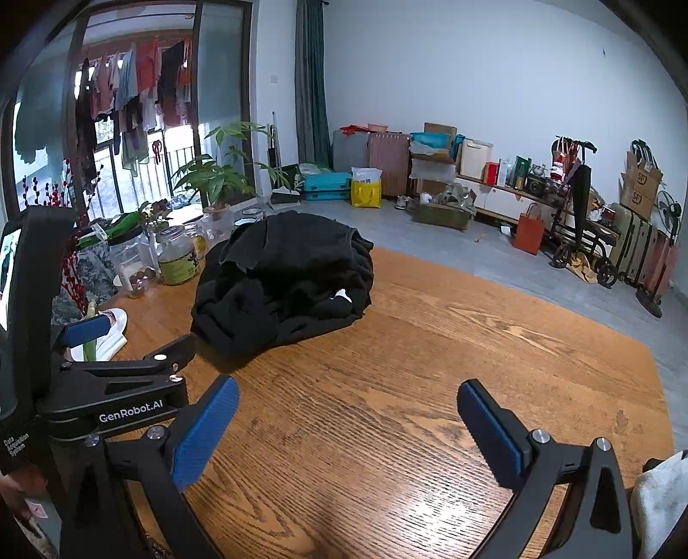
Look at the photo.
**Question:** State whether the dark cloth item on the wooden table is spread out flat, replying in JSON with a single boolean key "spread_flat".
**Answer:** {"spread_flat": false}

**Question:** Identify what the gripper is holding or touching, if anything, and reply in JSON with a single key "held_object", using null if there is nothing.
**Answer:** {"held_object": null}

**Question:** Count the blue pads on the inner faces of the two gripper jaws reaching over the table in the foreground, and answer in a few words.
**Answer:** Two pads

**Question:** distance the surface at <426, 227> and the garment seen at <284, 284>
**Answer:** approx. 182.0 cm

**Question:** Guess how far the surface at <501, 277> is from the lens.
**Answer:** approx. 136.2 cm

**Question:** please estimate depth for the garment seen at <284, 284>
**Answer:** approx. 36.3 cm

